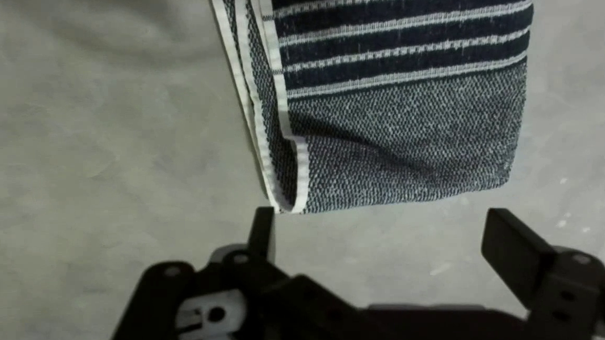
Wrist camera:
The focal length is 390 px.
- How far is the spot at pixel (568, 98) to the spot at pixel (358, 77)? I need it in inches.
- Roughly 7.0 inches
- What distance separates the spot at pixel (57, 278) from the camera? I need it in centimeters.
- Roughly 41.1 centimeters
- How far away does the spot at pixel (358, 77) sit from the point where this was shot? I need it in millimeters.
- Roughly 300 millimeters
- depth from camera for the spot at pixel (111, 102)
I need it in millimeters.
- Roughly 329 millimeters
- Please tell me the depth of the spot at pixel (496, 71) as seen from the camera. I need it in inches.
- Roughly 11.8 inches
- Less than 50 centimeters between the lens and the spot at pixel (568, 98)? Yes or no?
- Yes
